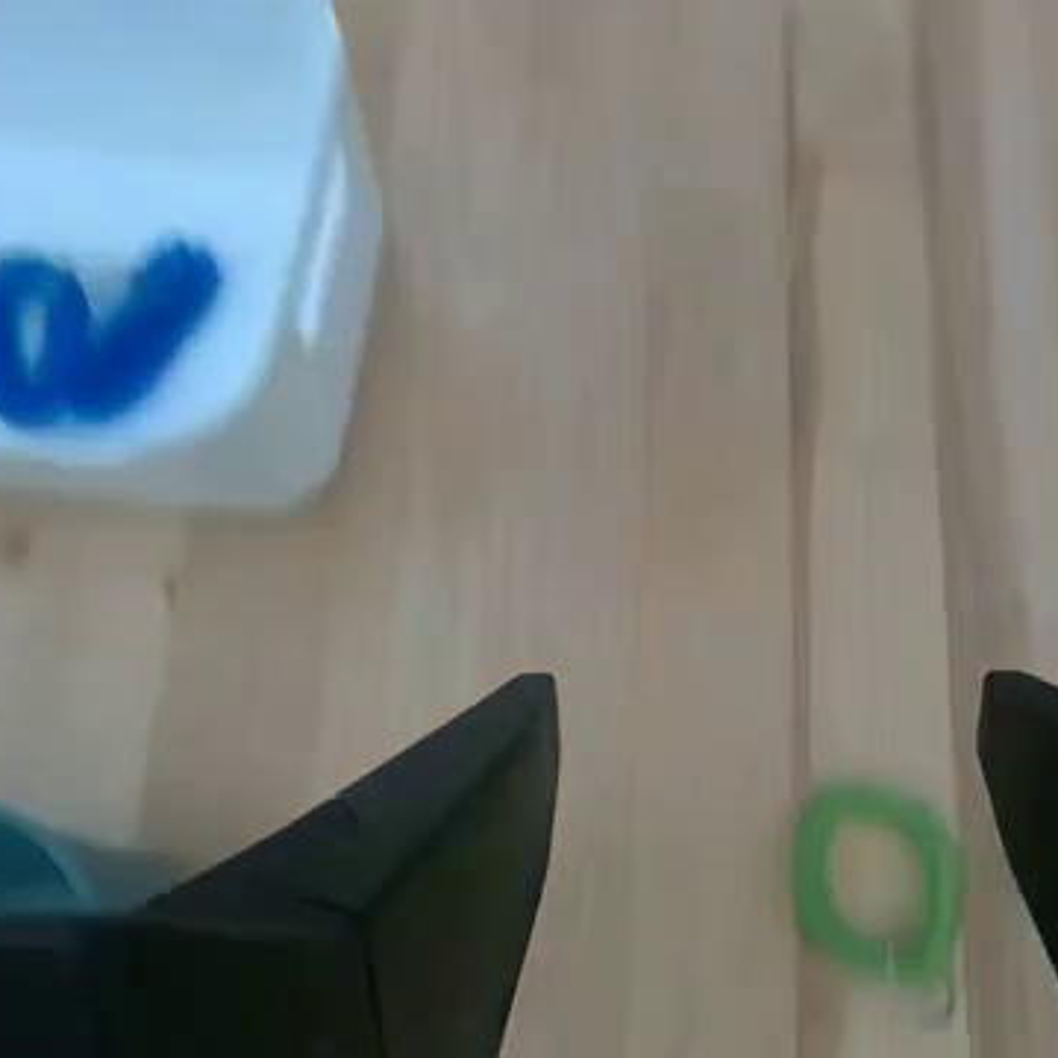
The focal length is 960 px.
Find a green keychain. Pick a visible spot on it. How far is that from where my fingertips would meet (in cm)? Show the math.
Where the fingertips would meet: at (760, 706), depth ≈ 11.0 cm
Green keychain: at (909, 959), depth ≈ 25.0 cm
Forward = object depth − fingertip depth = 25.0 − 11.0 = 14.0 cm
Right of the fingertips ≈ 5.2 cm
Down from the fingertips ≈ 9.2 cm
Distance = √(forward² + right² + down²) = √(14.0² + 5.2² + 9.2²) = 17.5 cm
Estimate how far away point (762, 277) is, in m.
0.316
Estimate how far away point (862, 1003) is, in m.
0.246
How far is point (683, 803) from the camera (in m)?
0.261
